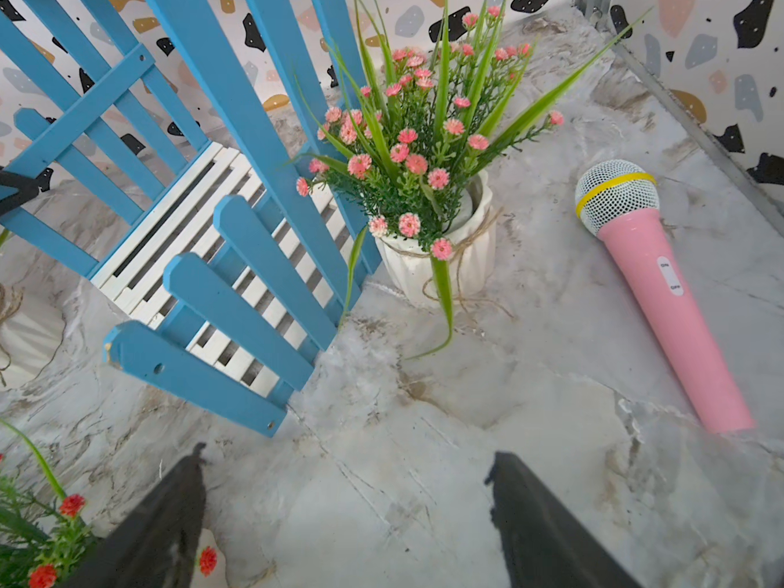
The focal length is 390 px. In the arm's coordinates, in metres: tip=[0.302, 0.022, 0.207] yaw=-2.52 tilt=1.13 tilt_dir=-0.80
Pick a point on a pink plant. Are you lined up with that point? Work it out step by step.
Pink plant: at (409, 222)
Spot straight below the gripper: (442, 530)
Error right in the picture ≈ 0.015 m, after correcting for the viewing angle (in raw pixels, the point is left of the landing spot)
Error up in the picture ≈ 0.110 m
Picture right, in the arm's axes = (cos(yaw), sin(yaw)) = (cos(-2.52), sin(-2.52)) = (-0.813, -0.582)
Picture up, in the arm's axes = (-sin(yaw), cos(yaw)) = (0.582, -0.813)
Move = error right × picture right + error up × picture up = 0.015 × (-0.813, -0.582) + 0.110 × (0.582, -0.813) = (0.052, -0.098) m
Target = tip + move = (0.302, 0.022) + (0.052, -0.098) = (0.354, -0.076) m
Distance to move = √(0.052² + (-0.098)²) = 0.111 m
Lined up (within 0.02 m)? 0.111 ≥ 0.02, so no
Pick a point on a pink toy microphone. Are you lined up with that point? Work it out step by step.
Pink toy microphone: at (614, 195)
Spot straight below the gripper: (442, 530)
Error right in the picture ≈ 0.147 m
Error up in the picture ≈ 0.178 m
Picture right, in the arm's axes = (cos(yaw), sin(yaw)) = (cos(-2.52), sin(-2.52)) = (-0.813, -0.582)
Picture up, in the arm's axes = (-sin(yaw), cos(yaw)) = (0.582, -0.813)
Move = error right × picture right + error up × picture up = 0.147 × (-0.813, -0.582) + 0.178 × (0.582, -0.813) = (-0.016, -0.230) m
Target = tip + move = (0.302, 0.022) + (-0.016, -0.230) = (0.286, -0.208) m
Distance to move = √((-0.016)² + (-0.230)²) = 0.231 m
Lined up (within 0.02 m)? 0.231 ≥ 0.02, so no
